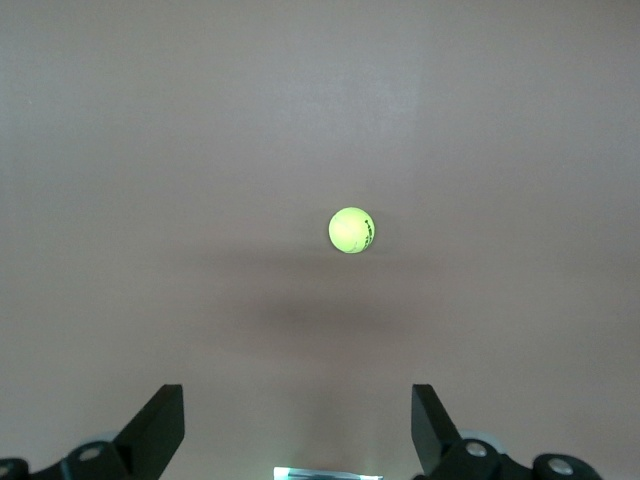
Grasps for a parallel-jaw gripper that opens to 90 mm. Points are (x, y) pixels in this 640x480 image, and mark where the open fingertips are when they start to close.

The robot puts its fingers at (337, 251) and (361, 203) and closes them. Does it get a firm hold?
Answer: Yes

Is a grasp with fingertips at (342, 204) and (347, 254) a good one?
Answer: Yes

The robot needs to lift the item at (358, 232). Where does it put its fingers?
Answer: [[323, 235], [380, 223]]

